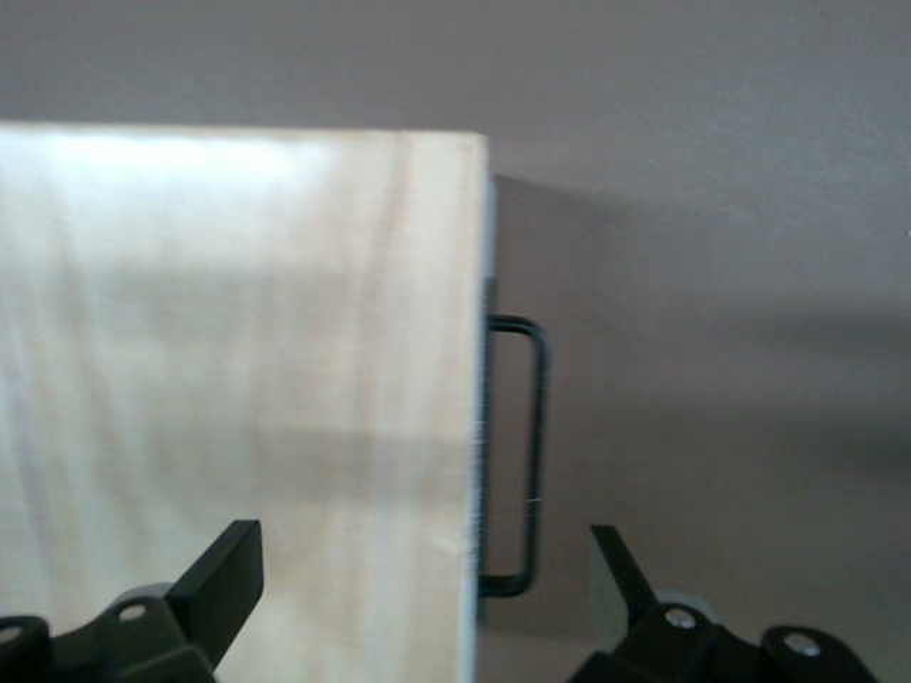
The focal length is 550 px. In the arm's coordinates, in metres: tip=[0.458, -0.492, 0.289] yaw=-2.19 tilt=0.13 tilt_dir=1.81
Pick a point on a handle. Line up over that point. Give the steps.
Handle: at (517, 586)
Where the gripper would land: (454, 448)
Offset right in the image ≈ 0.030 m
Offset up in the image ≈ -0.116 m
Image right, in the arm's axes = (cos(yaw), sin(yaw)) = (cos(-2.19), sin(-2.19)) = (-0.580, -0.814)
Image up, in the arm's axes = (-sin(yaw), cos(yaw)) = (0.814, -0.580)
Move = offset right × image right + offset up × image up = 0.030 × (-0.580, -0.814) + (-0.116) × (0.814, -0.580) = (-0.112, 0.043) m
Target = tip + move = (0.458, -0.492) + (-0.112, 0.043) = (0.346, -0.449) m
Distance to move = √((-0.112)² + 0.043²) = 0.120 m
Lined up already (within 0.02 m)? 0.120 ≥ 0.02, so no
